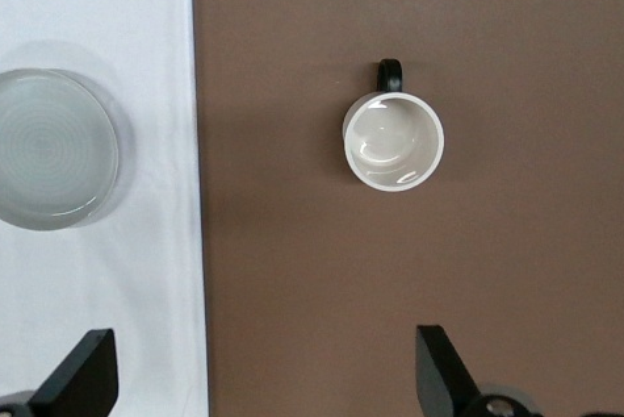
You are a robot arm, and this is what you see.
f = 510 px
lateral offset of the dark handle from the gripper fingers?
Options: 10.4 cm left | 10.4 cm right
10.4 cm right
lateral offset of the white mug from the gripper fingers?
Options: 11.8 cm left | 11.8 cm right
11.8 cm right
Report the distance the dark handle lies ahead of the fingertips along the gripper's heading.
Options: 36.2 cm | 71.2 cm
36.2 cm
